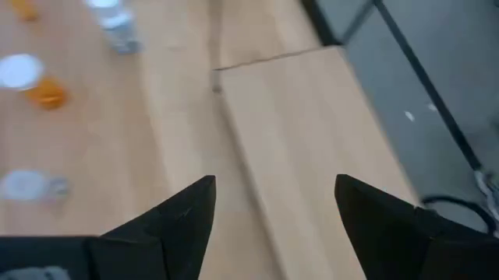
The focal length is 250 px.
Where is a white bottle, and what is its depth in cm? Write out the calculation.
Pixel: (113, 15)
Endpoints: (104, 30), (132, 13)
Apparent size = √((132 - 104)² + (30 - 13)²) = 33 px
Actual size ≈ 4.4 cm
Depth = focal length × actual size / apparent size = 250 × 4.4 / 33 = 33.3 cm
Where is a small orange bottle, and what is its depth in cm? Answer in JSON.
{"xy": [25, 78], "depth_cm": 28.7}
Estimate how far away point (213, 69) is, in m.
0.395
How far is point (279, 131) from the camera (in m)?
0.327
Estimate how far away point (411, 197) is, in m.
0.320
